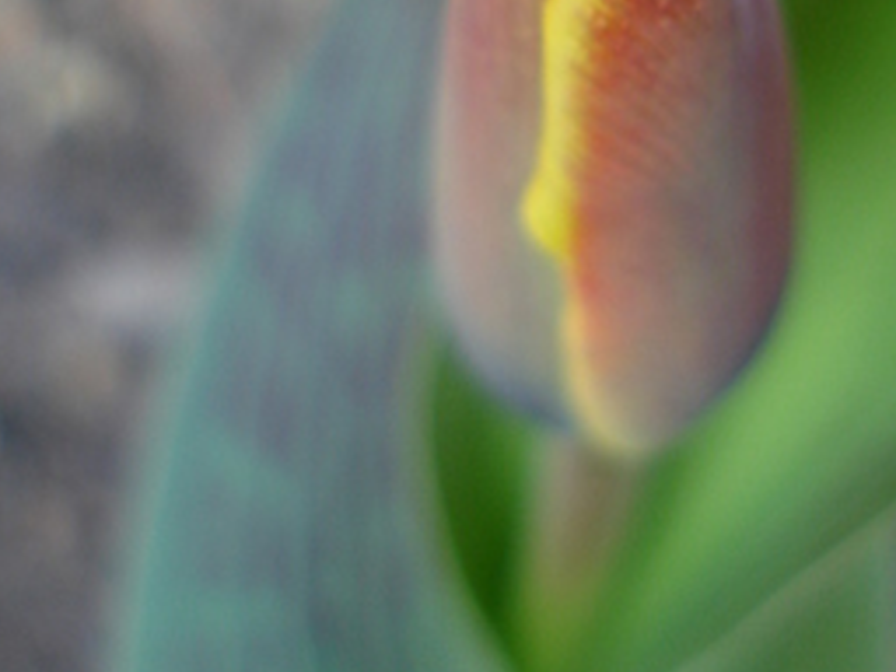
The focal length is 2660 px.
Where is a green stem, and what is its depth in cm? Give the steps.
Position in the image: (568, 544)
Opposite edges: (533, 670), (593, 453)
Span in the image = sqrt((593 - 533)**2 + (670 - 453)**2) = 225 px
Physical span ~ 1.5 cm
Distance from the camera = focal length * physical span / span in the image = 2660 * 1.5 / 225 = 17.7 cm
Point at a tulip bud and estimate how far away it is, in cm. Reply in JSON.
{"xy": [603, 71], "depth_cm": 13.6}
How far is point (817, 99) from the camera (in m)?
0.164
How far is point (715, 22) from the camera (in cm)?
13.5
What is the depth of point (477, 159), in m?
0.146
